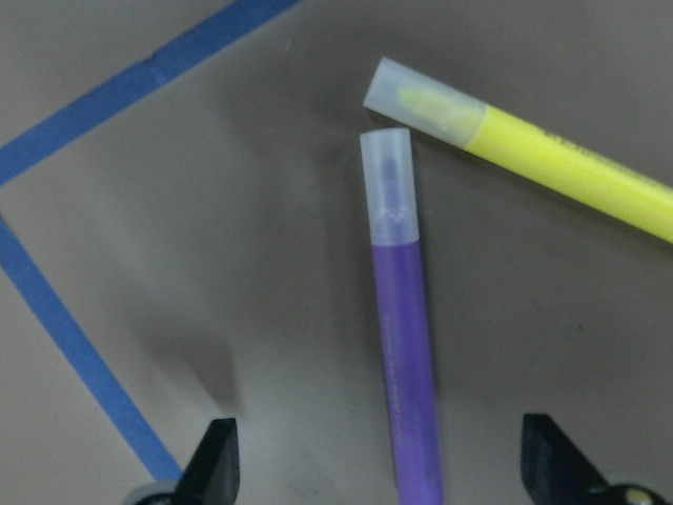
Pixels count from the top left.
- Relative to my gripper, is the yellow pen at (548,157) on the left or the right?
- Right
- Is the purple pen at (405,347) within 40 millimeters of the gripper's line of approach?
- Yes
